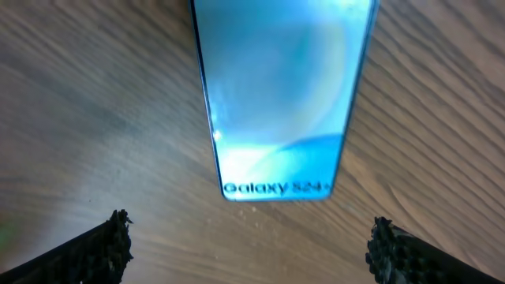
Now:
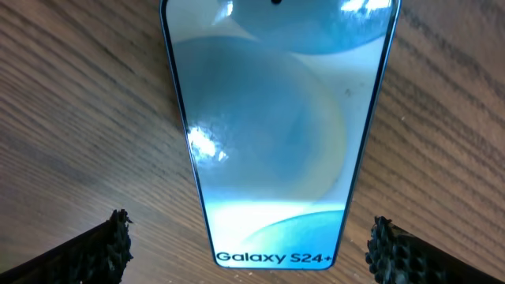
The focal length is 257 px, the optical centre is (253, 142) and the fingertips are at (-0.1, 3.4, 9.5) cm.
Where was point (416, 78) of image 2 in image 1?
out of view
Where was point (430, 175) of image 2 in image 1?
[420, 98]
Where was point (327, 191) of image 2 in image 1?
[326, 114]
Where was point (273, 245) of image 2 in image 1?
[277, 173]
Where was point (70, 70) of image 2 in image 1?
out of view
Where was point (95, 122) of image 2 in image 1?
[109, 48]
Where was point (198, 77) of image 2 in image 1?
out of view
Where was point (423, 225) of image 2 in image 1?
[412, 152]
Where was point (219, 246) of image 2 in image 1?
[226, 178]
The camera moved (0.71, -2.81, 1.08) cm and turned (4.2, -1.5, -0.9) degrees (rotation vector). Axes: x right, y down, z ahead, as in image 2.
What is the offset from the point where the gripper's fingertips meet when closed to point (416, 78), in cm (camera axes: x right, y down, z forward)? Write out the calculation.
Match in image 1: out of view, so can't triangulate
Depth ≈ 10.0 cm
Right of the camera = (x - centre x) × depth / focal length = (416 - 253) × 10.0 / 257 = 6.3 cm
Down from the camera = (y - centre y) × depth / focal length = (78 - 142) × 10.0 / 257 = -2.5 cm
From the fingertips = (right, down, depth) - fingertips = (6.3, -2.5, 10.0) - (-0.1, 3.4, 9.5) = (6.4, -5.9, 0.5) cm
Would closing now pinch that exact spot? no
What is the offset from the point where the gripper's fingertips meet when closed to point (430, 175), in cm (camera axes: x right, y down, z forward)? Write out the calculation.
Match in image 1: (420, 98)
Lens distortion: small
Without the rotation = (420, 98) rotated by (-4.2, 1.5, 0.9) degrees = (429, 119)
Parallax in y = 119 - 175 = -56 px
Pixels from centre = 119 - 142 = -23 px
Depth = (focal length × move down - pixels from centre × move ahead) / parallax = (257 × (-2.81) - (-23) × 1.08) / (-56) = (-722.17 - (-24.84)) / (-56) = -697.33 / (-56) = 12.5 cm
Right of the camera ≈ 8.8 cm
Down from the camera ≈ 1.6 cm
From the fingertips = (right, down, depth) - fingertips = (8.8, 1.6, 12.5) - (-0.1, 3.4, 9.5) = (8.9, -1.8, 3.0) cm
Would closing now pinch that exact spot? no
